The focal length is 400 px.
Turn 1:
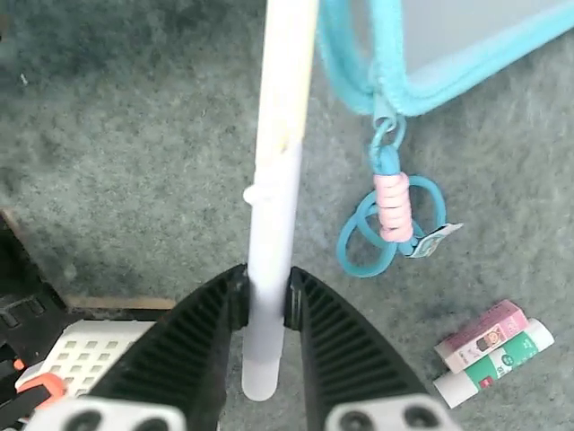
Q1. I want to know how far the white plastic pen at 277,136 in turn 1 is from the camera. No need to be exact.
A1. Somewhere near 4 inches.

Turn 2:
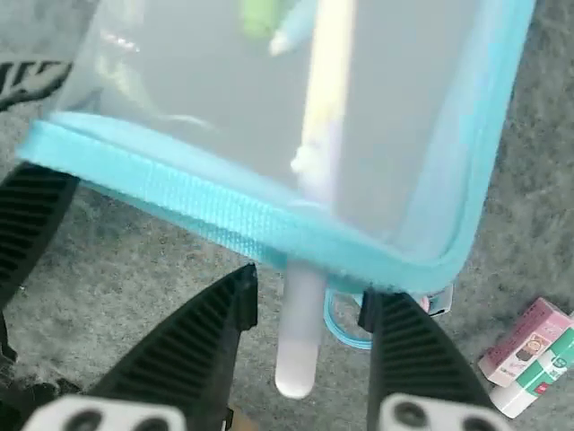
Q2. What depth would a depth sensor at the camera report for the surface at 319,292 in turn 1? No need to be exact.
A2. Its depth is about 5 inches.

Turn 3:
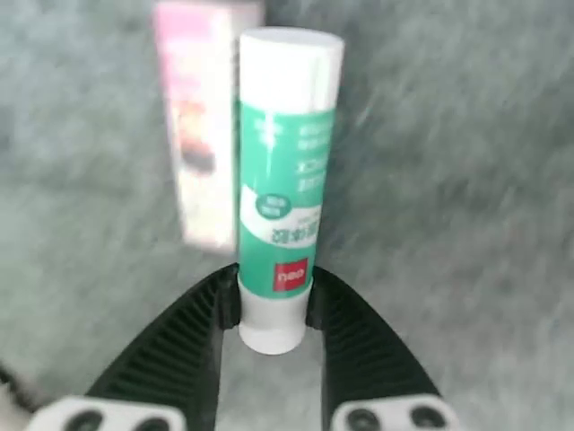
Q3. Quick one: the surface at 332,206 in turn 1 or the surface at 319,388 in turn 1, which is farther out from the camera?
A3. My answer is the surface at 332,206 in turn 1.

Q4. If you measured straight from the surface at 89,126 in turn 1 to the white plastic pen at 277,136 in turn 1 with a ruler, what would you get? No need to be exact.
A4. Just about 6 inches.

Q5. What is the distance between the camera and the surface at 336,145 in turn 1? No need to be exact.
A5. Somewhere near 9 inches.

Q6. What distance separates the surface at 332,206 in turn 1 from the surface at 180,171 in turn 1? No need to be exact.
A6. roughly 4 inches

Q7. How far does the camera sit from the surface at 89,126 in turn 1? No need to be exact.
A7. Depth: 8 inches.

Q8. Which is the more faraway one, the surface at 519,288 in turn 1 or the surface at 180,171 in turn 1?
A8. The farther one is the surface at 519,288 in turn 1.

